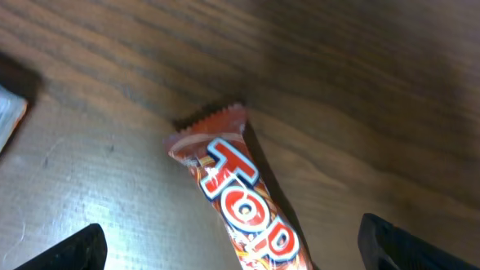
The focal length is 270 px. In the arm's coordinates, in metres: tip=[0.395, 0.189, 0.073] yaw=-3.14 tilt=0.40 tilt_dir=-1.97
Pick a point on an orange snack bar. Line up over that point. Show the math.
Orange snack bar: at (247, 216)
Where the gripper would land: (208, 199)
Error right in the image ≈ 0.023 m
Error up in the image ≈ -0.010 m
Image right, in the arm's axes = (cos(yaw), sin(yaw)) = (cos(-3.14), sin(-3.14)) = (-1.000, -0.002)
Image up, in the arm's axes = (-sin(yaw), cos(yaw)) = (0.002, -1.000)
Move = error right * image right + error up * image up = 0.023 * (-1.000, -0.002) + (-0.010) * (0.002, -1.000) = (-0.023, 0.010) m
Goal = tip + move = (0.395, 0.189) + (-0.023, 0.010) = (0.372, 0.199) m
Length of the move = sqrt((-0.023)^2 + 0.010^2) = 0.025 m
Already lined up (within 0.02 m)? 0.025 >= 0.02, so no
